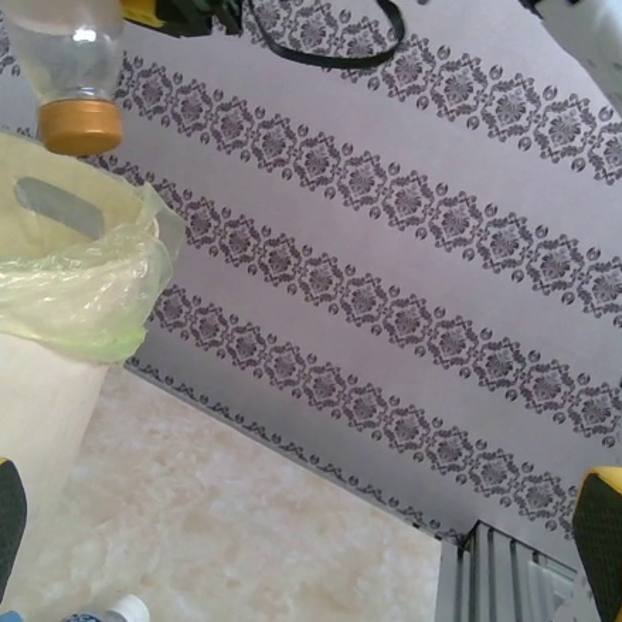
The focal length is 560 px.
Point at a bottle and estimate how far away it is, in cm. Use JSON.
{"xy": [63, 12], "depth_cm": 26.1}
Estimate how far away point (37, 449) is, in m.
0.331
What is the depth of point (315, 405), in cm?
75.0
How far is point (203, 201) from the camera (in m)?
0.734
